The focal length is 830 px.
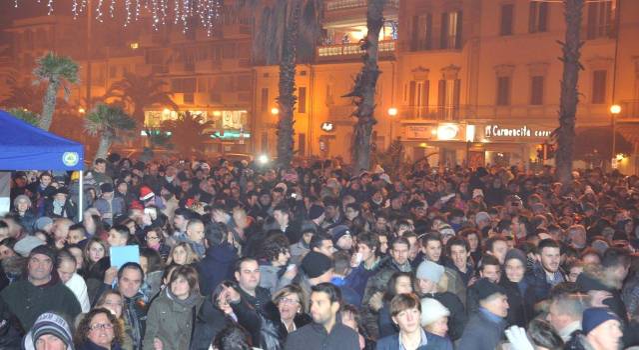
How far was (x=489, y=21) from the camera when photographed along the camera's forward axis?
1574 inches

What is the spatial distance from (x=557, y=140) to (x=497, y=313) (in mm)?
16307

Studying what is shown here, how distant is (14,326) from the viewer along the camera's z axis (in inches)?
254

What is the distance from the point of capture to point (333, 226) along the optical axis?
11.4m

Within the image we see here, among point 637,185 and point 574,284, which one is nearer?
point 574,284

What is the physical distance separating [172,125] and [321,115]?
10062 millimetres

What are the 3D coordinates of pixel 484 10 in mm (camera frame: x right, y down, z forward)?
(7994, -7946, 40219)

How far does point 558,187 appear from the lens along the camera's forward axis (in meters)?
19.6

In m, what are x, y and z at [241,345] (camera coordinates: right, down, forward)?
(-0.49, 1.05, 5.15)

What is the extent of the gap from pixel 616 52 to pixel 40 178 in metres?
27.9

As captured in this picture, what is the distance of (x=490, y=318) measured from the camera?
636 centimetres

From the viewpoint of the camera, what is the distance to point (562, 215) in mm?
14883

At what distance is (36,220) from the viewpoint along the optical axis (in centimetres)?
1172

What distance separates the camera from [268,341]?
637 centimetres

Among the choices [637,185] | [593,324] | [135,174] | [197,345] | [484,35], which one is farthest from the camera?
[484,35]

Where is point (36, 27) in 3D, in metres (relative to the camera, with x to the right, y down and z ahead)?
(-24.90, -12.95, 73.12)

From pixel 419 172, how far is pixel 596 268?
14881 mm

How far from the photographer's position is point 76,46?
71.9m

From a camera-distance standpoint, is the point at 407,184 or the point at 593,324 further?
the point at 407,184

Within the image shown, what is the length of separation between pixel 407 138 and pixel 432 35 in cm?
537

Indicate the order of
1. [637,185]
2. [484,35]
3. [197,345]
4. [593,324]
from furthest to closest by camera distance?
[484,35] > [637,185] > [197,345] > [593,324]

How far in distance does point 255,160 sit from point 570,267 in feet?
56.9

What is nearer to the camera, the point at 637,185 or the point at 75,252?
the point at 75,252
